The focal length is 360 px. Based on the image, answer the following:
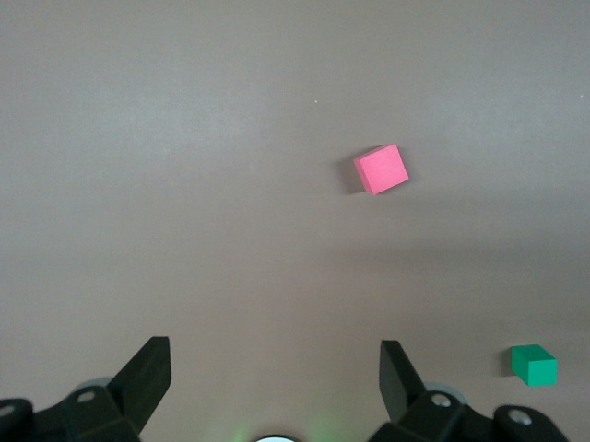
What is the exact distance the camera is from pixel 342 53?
56.9 cm

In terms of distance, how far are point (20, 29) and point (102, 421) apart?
0.707m

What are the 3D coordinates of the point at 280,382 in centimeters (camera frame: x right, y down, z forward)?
(-3.3, 30.2, 68.1)

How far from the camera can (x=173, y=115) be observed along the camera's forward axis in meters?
0.587

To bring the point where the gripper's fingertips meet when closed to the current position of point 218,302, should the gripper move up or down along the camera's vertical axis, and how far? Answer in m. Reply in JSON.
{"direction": "down", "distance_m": 0.079}

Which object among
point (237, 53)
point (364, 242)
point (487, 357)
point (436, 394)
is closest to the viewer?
point (436, 394)

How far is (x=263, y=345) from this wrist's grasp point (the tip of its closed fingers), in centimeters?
53.1

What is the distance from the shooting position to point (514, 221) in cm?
62.0

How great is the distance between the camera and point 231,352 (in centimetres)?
66.9

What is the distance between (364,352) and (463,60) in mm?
533

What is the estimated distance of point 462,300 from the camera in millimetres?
649

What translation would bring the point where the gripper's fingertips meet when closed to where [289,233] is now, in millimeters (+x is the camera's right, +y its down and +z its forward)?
(-4, -47, 461)

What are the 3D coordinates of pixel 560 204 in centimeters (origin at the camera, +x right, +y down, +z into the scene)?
(45.7, -3.5, 61.4)

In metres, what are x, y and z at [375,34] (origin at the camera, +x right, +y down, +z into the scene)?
(0.123, -0.302, 0.563)

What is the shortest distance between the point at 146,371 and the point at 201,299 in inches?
21.37

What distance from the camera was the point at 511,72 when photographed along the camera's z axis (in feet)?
1.881

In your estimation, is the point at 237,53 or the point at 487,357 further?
the point at 487,357

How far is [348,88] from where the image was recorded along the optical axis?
579 millimetres

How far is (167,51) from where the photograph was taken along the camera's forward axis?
568 mm

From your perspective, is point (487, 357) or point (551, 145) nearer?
point (551, 145)

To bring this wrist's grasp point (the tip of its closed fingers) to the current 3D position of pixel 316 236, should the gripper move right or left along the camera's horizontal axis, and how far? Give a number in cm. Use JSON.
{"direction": "right", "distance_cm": 4.3}

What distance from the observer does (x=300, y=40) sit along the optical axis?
56.5 cm

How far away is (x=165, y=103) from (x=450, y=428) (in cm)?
60.9

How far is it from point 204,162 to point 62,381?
0.511 m

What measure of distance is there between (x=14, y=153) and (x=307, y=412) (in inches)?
27.71

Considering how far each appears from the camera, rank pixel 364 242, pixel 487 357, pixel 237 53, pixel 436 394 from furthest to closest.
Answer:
pixel 487 357
pixel 364 242
pixel 237 53
pixel 436 394

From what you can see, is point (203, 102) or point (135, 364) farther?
point (203, 102)
